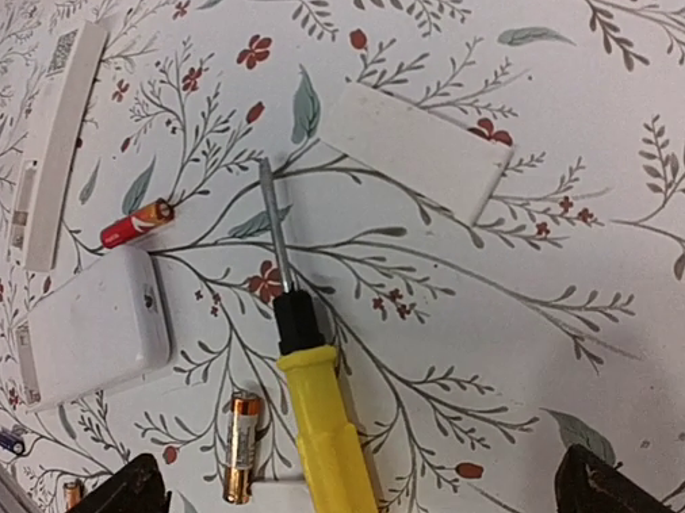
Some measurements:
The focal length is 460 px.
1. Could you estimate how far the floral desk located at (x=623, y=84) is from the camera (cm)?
11.4
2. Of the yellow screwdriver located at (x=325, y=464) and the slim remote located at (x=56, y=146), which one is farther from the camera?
slim remote
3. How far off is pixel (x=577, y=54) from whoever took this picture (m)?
0.121
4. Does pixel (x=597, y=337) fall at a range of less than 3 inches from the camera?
No.
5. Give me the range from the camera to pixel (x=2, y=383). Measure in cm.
26.1
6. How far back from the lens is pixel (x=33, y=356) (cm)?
21.5
